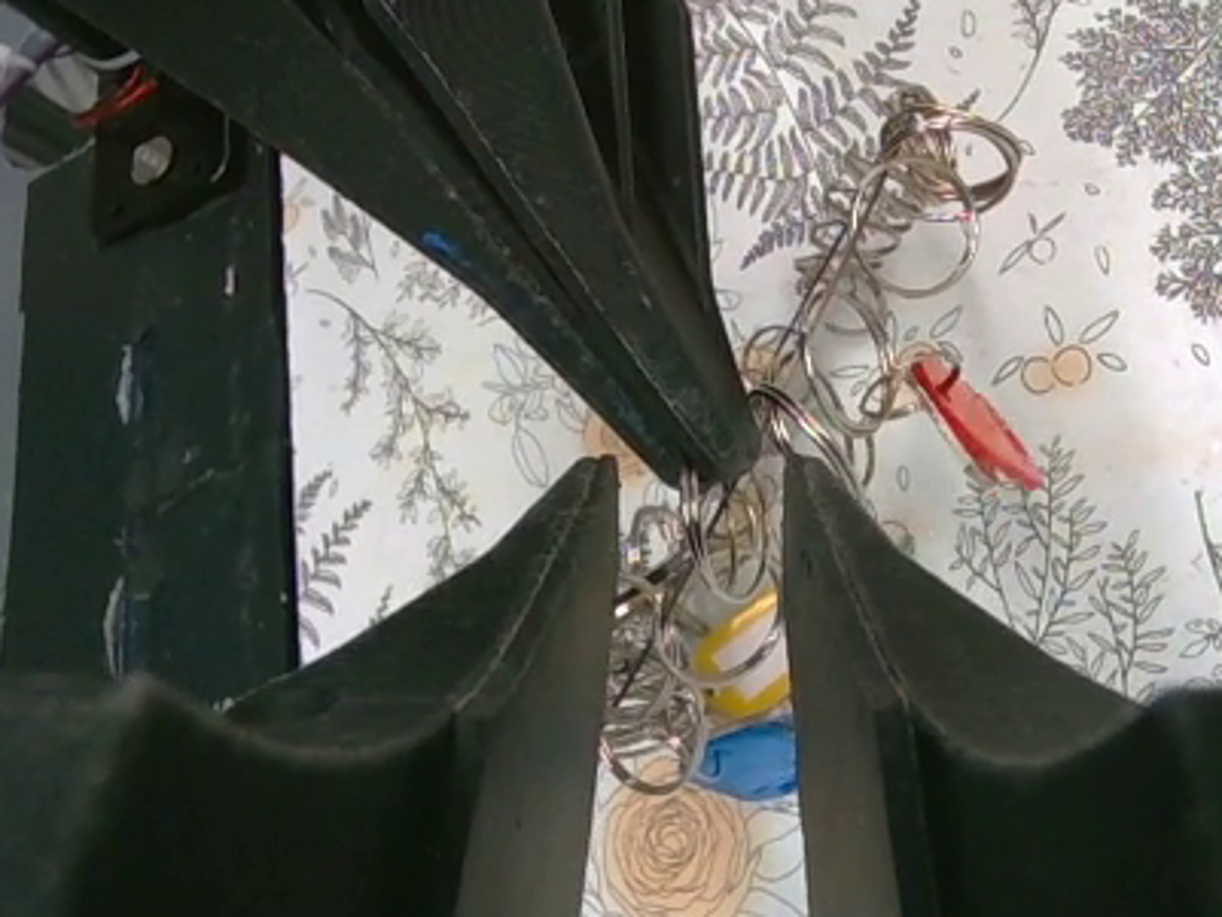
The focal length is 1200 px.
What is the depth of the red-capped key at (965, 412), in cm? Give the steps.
True size: about 3.8 cm
Opposite edges: (925, 361), (1028, 490)
Apparent size = sqrt((1028 - 925)^2 + (490 - 361)^2) = 165 px
Distance = focal length * true size / apparent size = 1200 * 3.8 / 165 = 27.6 cm
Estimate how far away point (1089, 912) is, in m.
0.040
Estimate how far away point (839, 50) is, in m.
0.343
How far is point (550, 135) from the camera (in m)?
0.142
